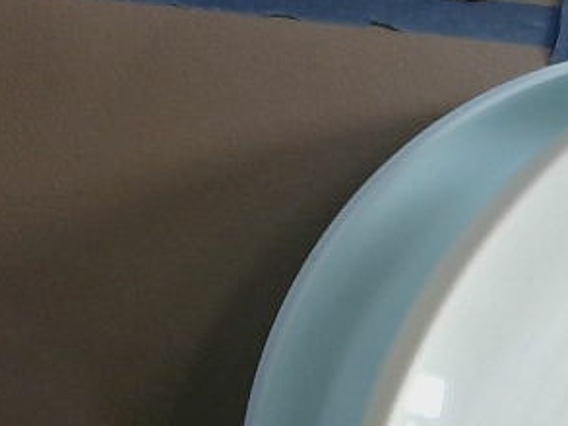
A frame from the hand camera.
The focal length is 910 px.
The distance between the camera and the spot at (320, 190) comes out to 20.6 cm.
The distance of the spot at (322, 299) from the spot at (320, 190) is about 2.5 cm.
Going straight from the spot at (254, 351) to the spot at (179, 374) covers 1.7 cm.
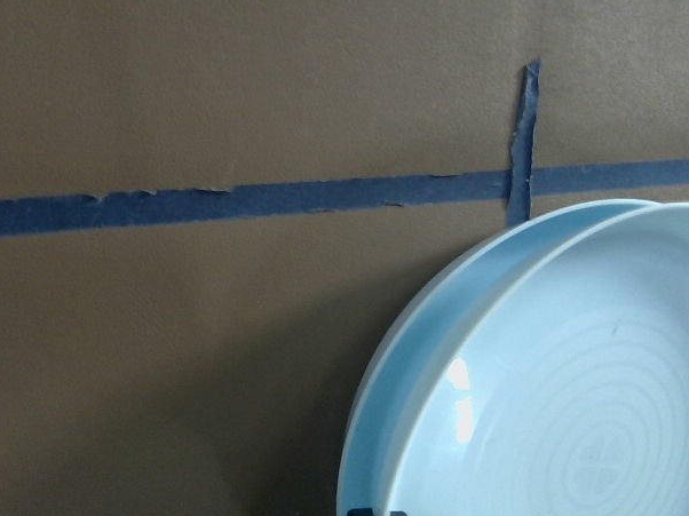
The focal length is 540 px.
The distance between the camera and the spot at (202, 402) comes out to 16.5 cm.
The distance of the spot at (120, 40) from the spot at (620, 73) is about 16.0 cm.
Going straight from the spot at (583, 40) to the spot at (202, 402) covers 17.0 cm.
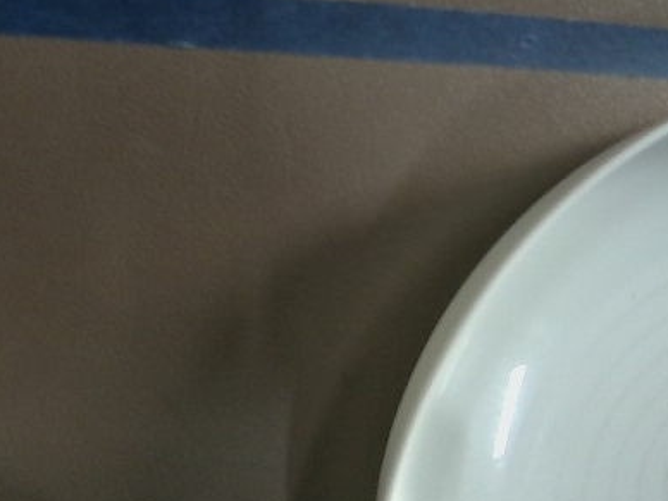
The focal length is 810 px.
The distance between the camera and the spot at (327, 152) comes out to 14.9 cm.
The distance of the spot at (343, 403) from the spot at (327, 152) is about 5.0 cm.
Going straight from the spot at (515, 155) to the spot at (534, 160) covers 0.4 cm.
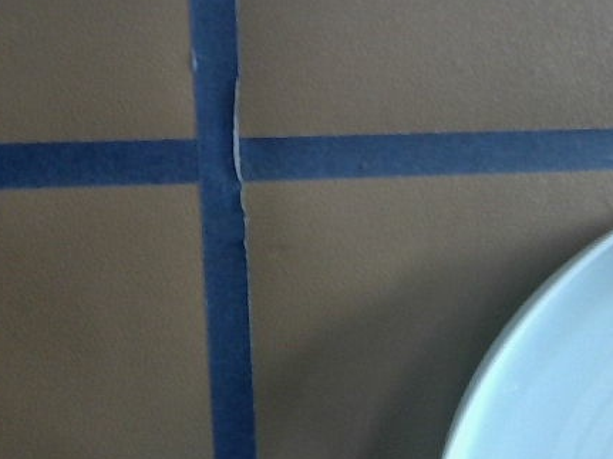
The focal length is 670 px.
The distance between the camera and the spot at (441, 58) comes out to 15.3 cm.
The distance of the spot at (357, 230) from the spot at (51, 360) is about 7.6 cm.
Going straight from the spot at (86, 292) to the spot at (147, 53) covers 5.5 cm.
